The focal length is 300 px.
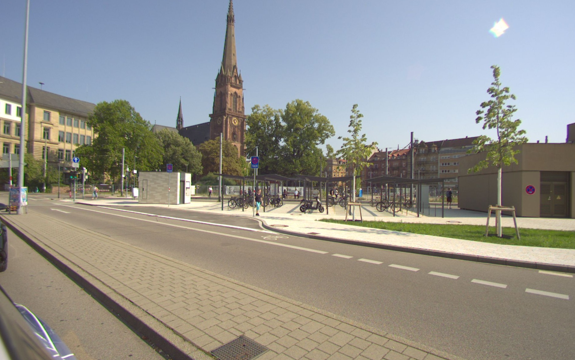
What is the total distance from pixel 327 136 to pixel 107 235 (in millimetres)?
58554

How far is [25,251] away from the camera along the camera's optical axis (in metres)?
6.69

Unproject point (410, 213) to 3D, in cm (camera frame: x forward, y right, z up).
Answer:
(2258, 911, -242)

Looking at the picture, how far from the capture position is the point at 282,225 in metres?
12.6

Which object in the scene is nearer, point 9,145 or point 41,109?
point 9,145

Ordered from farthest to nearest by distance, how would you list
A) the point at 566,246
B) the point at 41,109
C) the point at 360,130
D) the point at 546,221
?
the point at 41,109 > the point at 546,221 > the point at 360,130 > the point at 566,246

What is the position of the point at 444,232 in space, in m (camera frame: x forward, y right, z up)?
(12.29, 6.32, -2.06)

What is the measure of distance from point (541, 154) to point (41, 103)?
9164 cm

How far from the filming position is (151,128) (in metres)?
71.5

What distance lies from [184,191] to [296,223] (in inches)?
675

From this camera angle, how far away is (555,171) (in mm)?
19060

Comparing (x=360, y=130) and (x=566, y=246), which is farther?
(x=360, y=130)

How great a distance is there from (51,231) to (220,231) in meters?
5.14

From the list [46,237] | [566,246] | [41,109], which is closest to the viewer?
[46,237]

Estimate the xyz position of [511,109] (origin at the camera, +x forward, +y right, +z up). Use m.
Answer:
(10.77, 7.88, 2.40)

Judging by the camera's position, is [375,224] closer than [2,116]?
Yes

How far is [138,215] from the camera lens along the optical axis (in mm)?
17006

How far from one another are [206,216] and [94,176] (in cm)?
6972

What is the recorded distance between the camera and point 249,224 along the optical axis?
13.3m

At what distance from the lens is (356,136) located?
15.5 m

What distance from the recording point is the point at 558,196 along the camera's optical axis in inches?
730

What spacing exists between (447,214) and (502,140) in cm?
1234

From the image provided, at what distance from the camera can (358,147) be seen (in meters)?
15.4
